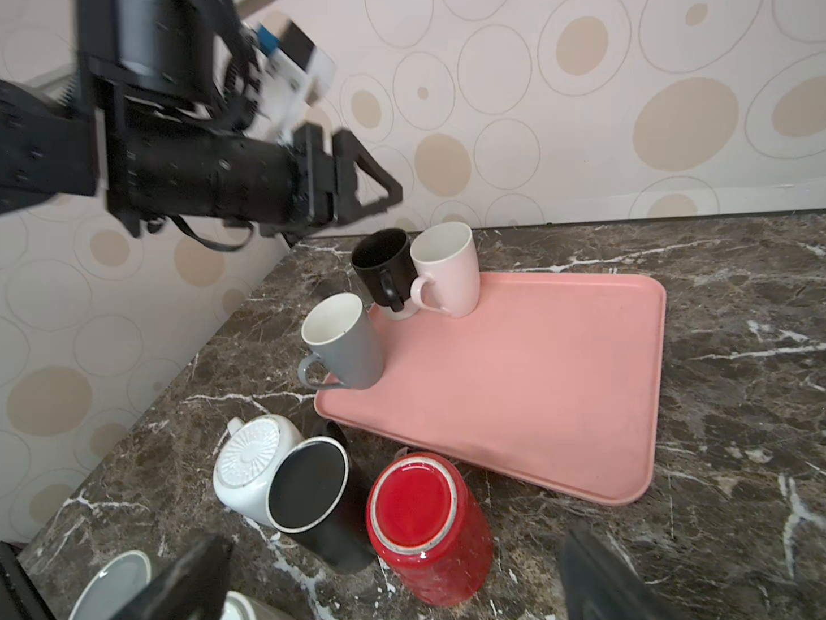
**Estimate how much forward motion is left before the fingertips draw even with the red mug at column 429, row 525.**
0.125m

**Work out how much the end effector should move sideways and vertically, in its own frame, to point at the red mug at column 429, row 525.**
right: 0.026m / down: 0.150m

